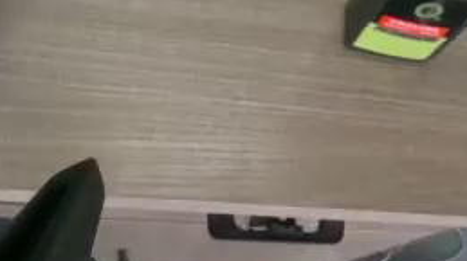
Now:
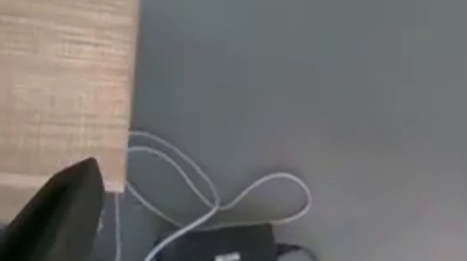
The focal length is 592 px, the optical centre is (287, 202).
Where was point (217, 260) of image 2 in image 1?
out of view
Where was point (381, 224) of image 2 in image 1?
out of view
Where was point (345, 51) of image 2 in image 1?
out of view
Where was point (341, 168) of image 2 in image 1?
out of view
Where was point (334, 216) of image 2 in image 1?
out of view
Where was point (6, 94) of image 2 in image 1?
out of view
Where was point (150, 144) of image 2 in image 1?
hidden
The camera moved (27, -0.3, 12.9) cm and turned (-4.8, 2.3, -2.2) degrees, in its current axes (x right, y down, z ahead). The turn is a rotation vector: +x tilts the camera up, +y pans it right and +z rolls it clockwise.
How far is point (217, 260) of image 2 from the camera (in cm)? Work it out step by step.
In image 1: out of view, so can't triangulate
Depth ≈ 99.3 cm
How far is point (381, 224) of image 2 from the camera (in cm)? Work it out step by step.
In image 1: out of view, so can't triangulate
Depth ≈ 112.7 cm
